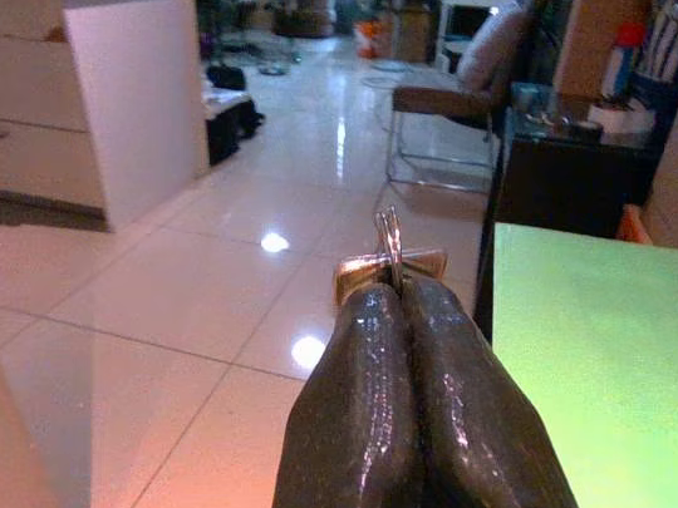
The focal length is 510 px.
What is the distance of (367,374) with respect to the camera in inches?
2.56

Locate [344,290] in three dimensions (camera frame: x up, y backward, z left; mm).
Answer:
(-8, -105, -1)

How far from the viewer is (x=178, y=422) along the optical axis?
3.062 feet

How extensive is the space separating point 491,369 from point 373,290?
0.083ft

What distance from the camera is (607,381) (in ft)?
1.32

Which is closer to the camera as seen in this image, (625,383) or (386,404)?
(386,404)

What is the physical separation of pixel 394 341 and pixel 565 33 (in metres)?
1.31

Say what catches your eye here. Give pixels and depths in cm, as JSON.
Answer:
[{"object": "small metal key", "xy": [387, 259], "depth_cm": 10.6}]

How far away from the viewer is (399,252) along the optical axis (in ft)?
0.35

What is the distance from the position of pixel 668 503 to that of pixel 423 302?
335 millimetres

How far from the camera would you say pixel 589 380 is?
40.3cm

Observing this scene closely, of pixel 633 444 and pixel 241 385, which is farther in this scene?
pixel 241 385

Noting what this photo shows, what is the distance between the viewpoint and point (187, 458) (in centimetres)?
88.4

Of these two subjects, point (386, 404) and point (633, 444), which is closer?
point (386, 404)

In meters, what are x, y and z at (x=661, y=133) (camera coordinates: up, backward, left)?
(0.224, -0.924, -0.598)

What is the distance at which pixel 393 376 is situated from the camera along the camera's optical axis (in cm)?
6.6

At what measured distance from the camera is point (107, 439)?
0.90 meters

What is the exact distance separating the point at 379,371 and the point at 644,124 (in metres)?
1.09
